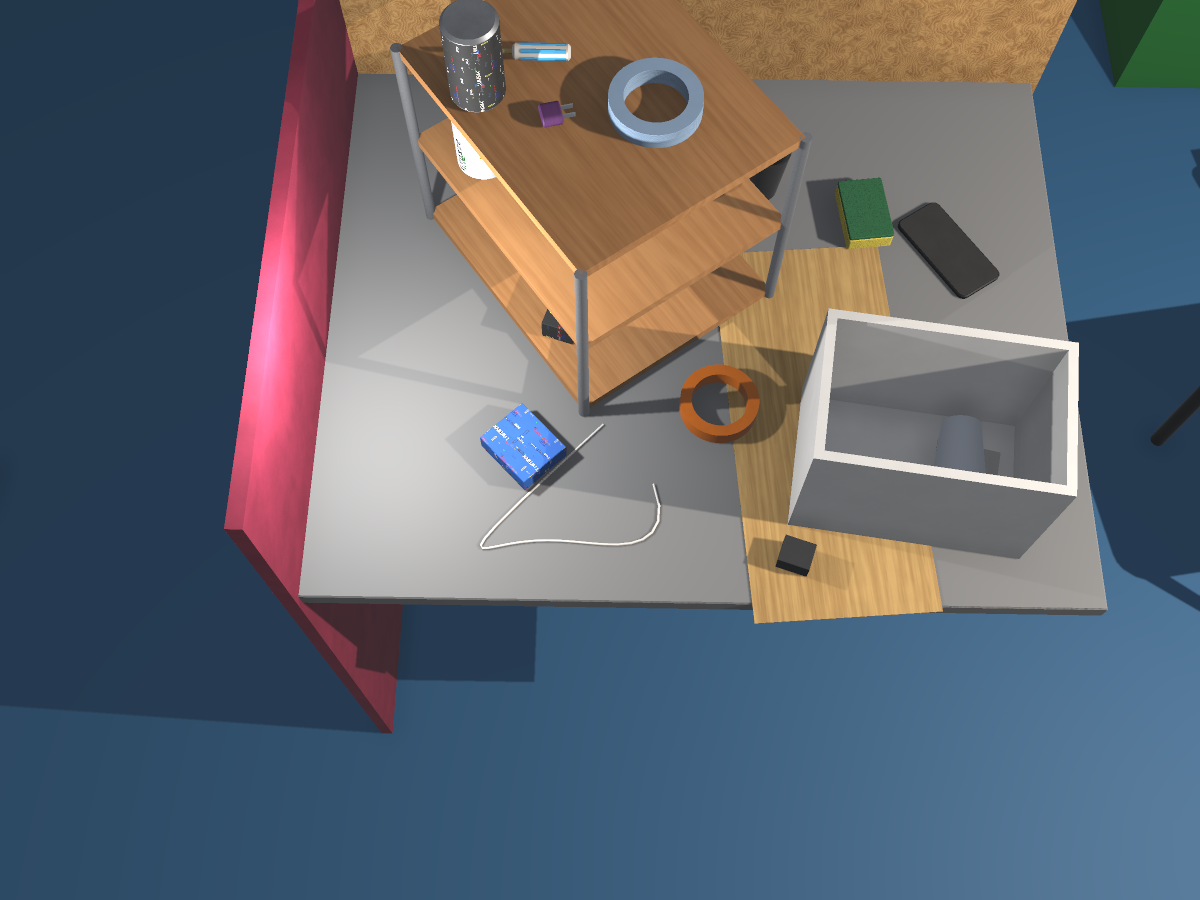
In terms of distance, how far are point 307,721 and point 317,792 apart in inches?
5.24

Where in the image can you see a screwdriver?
[539,51]

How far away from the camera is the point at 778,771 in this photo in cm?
237.6

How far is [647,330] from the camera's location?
1.78m

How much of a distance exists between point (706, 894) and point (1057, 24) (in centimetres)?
154.0

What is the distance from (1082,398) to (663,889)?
1.32 metres

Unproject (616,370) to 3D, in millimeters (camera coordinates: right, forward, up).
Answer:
(22, 1758, 108)

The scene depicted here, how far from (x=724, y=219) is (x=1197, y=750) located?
1474mm

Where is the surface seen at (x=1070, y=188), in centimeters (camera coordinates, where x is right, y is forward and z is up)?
(105.4, 289.1, 58.6)

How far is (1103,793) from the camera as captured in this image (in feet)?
7.75

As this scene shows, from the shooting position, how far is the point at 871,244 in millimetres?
1845

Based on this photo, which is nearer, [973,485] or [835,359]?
[973,485]

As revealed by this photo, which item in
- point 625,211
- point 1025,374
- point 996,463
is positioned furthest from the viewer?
point 996,463

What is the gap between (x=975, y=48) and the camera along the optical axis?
1.91 meters

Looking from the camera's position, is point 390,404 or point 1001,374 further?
point 390,404

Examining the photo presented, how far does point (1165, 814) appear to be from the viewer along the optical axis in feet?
7.70

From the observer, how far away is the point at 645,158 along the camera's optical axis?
4.871 feet

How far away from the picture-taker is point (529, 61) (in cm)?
154.0
